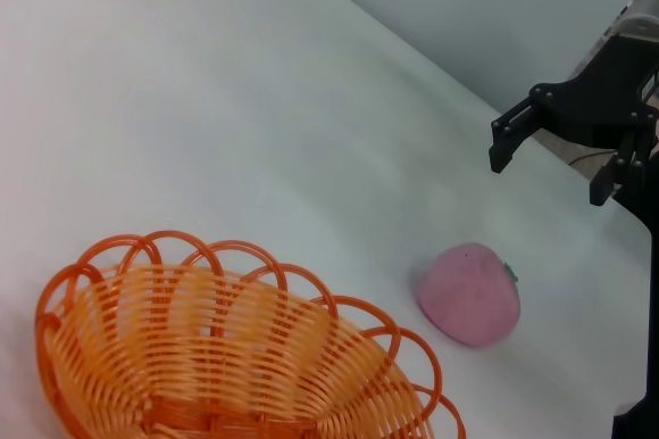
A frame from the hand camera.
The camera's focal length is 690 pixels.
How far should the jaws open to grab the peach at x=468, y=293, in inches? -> ~2.3 in
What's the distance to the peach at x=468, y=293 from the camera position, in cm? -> ~40.0 cm
